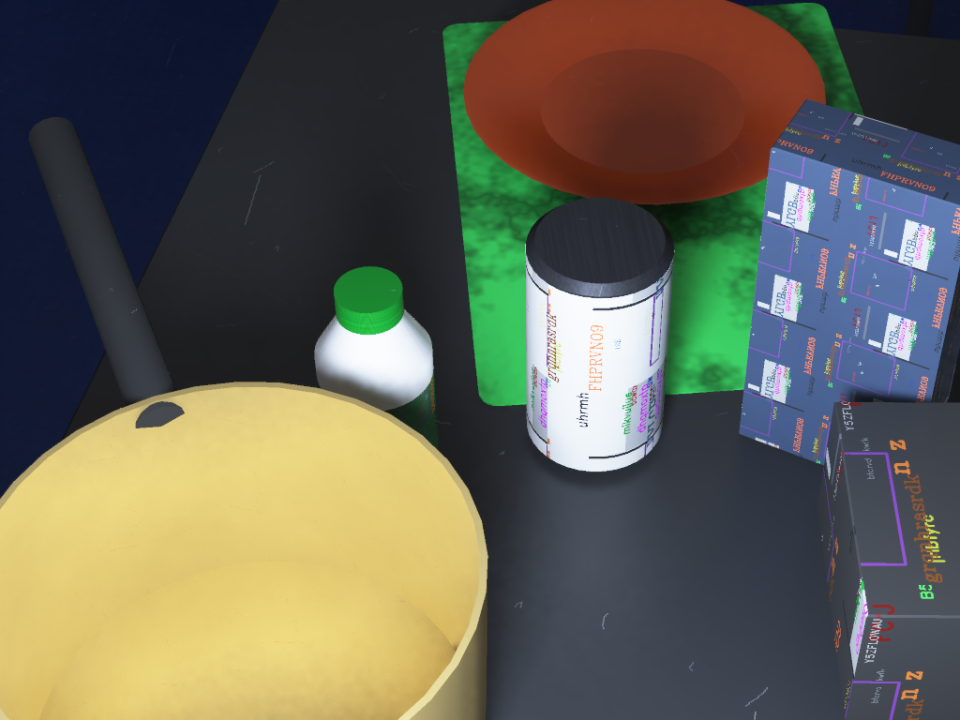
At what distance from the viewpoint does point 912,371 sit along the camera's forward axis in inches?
32.38

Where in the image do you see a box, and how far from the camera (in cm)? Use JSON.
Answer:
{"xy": [851, 276], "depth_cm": 80.5}

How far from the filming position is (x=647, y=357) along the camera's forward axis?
0.84 meters

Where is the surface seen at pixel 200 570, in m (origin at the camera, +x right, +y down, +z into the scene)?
(-0.127, 0.096, 0.848)

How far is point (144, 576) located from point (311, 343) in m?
0.18

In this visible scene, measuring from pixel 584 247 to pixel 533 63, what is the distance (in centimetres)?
31.6

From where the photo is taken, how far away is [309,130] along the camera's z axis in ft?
3.56

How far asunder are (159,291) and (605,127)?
0.898 ft

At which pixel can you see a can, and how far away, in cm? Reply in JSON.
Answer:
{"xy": [597, 333], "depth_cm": 82.0}

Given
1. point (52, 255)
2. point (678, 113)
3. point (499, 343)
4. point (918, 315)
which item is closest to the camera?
point (918, 315)

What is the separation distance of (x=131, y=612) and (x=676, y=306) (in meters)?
0.33

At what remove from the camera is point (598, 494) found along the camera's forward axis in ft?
2.90

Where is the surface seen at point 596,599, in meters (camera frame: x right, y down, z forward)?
(0.052, 0.108, 0.838)

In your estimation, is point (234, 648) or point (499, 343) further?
point (499, 343)

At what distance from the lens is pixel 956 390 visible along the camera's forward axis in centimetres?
92.6

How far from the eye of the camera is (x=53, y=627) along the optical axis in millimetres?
795

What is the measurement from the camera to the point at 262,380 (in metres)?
0.94

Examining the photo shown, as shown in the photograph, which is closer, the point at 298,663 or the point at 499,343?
the point at 298,663

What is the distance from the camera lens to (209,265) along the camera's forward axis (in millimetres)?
1004
